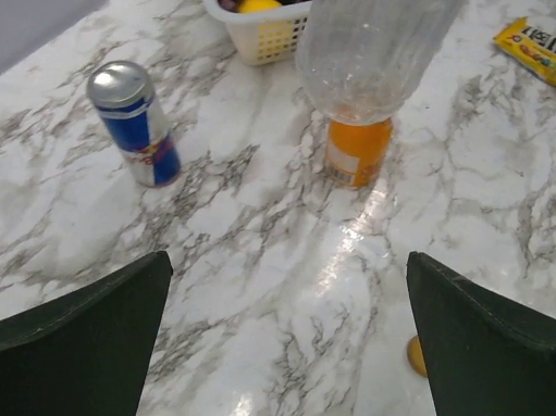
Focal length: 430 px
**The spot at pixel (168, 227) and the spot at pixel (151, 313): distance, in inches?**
12.4 inches

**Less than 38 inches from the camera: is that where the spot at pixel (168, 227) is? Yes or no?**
Yes

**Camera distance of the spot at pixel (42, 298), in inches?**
16.2 inches

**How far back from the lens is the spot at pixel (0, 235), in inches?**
17.5 inches

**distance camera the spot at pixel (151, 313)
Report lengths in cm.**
13.8 centimetres

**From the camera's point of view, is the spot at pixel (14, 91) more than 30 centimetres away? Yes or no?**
Yes

